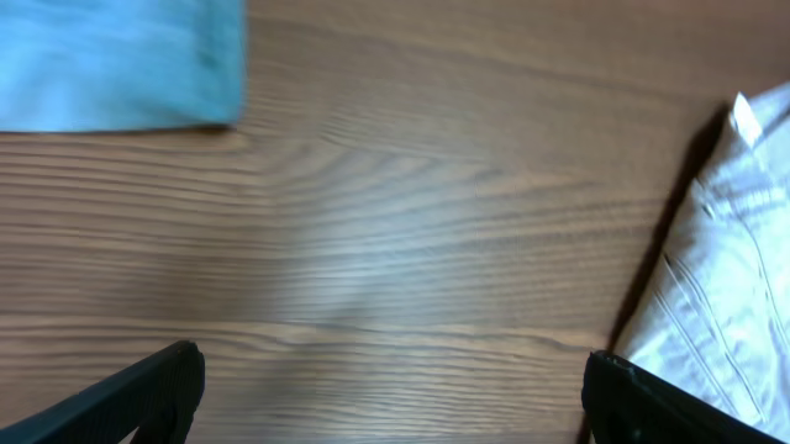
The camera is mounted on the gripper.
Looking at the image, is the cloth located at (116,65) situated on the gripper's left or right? left
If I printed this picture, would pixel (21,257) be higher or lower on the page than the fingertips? higher
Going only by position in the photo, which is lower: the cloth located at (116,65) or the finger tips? the finger tips
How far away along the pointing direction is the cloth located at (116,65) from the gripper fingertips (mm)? 153
